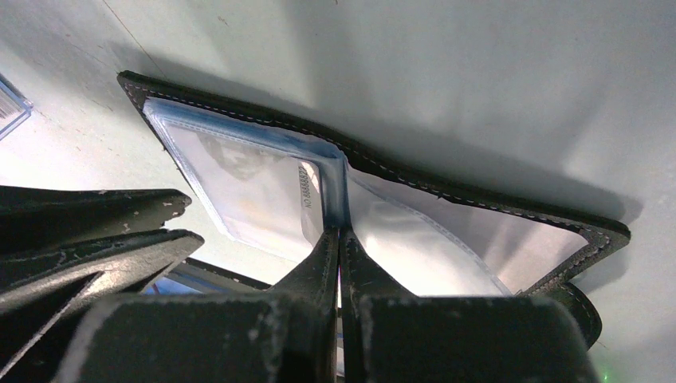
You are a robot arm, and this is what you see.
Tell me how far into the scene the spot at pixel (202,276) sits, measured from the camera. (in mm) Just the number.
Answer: 396
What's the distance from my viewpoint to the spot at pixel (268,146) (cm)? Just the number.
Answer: 10.5
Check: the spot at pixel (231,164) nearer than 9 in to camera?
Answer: Yes
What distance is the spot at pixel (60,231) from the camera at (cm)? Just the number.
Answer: 12.6
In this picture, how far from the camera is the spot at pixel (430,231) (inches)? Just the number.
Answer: 4.3
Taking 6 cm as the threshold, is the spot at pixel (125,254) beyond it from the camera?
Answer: Yes
